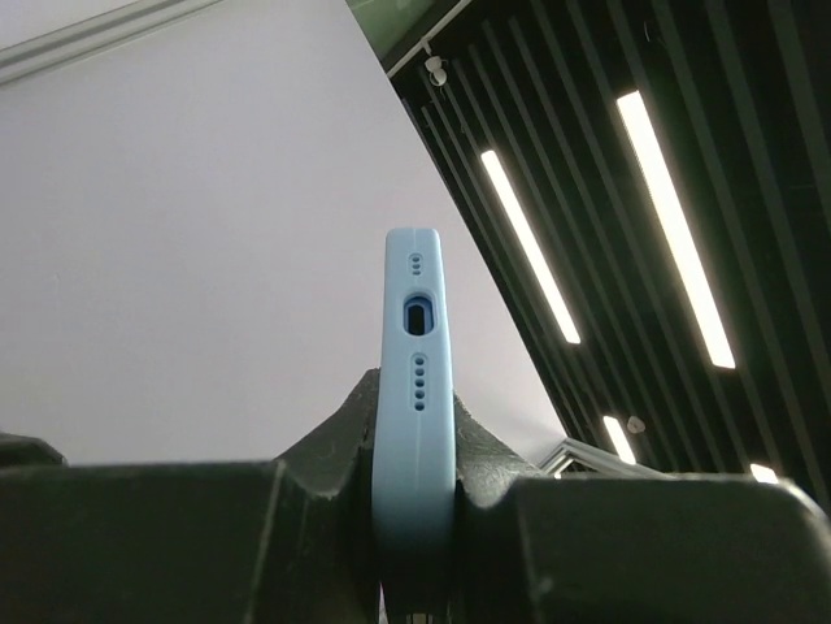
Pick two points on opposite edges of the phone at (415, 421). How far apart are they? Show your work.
Actual size ≈ 1.2 cm
Edge pixels: (377, 421), (453, 421)
Size in the image = 453 − 377 = 76 px
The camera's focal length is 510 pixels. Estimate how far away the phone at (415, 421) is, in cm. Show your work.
Distance from the camera = focal length × actual size ÷ size in the image = 510 × 1.2 ÷ 76 = 8.1 cm
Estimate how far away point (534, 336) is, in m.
3.119
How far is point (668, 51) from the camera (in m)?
1.561
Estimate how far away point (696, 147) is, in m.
1.762
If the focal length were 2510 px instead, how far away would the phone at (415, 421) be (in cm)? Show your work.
Distance from the camera = focal length × actual size ÷ size in the image = 2510 × 1.2 ÷ 76 = 39.6 cm
